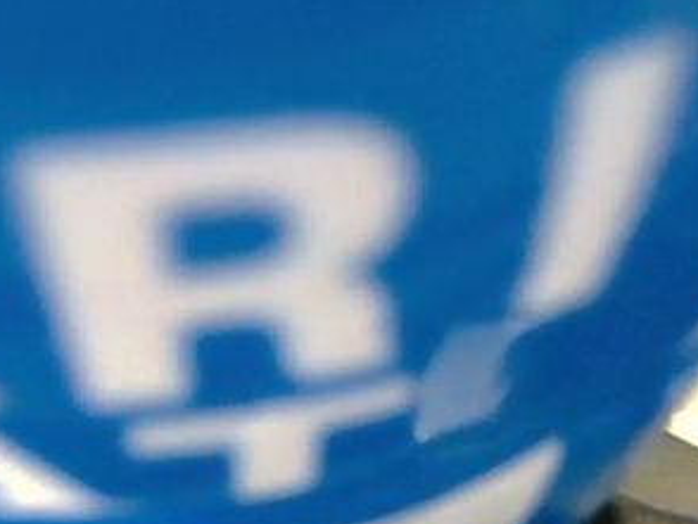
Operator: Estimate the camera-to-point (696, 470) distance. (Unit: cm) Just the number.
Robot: 7.9
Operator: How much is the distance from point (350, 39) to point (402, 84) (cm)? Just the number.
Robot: 0.4
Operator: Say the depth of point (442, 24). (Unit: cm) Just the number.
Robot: 4.4
